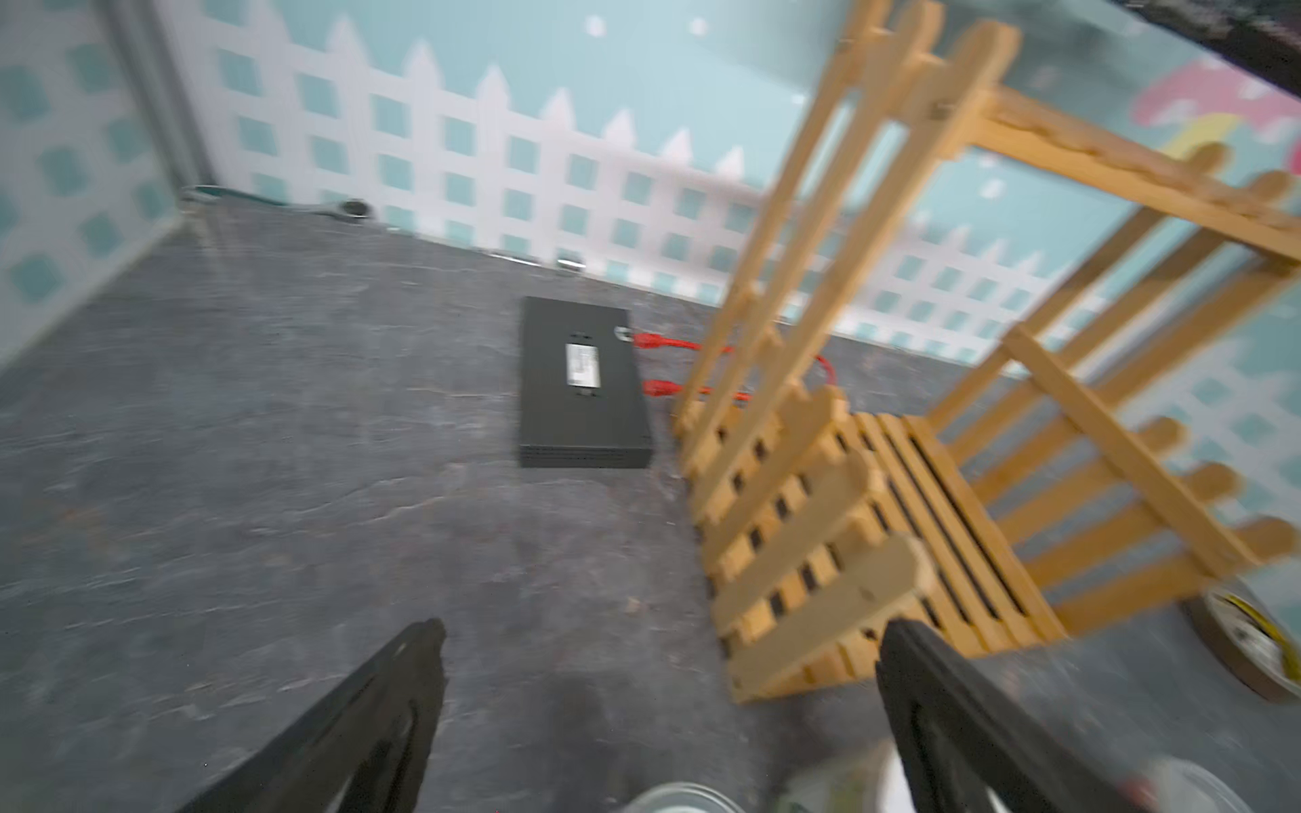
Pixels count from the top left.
For the black box at pixel x=585, y=427, the width is 0.10 metres.
Seen from the camera, the black box at pixel x=585, y=427 lies at a depth of 0.34 metres.
